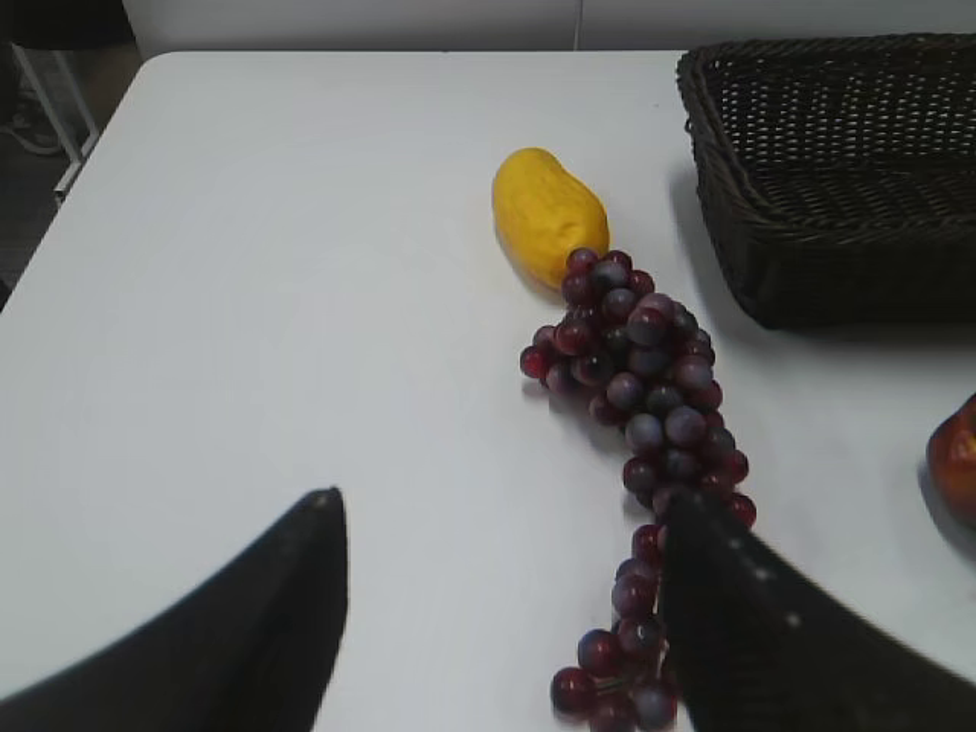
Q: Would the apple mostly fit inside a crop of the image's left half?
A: no
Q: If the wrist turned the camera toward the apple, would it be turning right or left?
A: right
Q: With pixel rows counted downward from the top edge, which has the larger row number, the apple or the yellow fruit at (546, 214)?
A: the apple
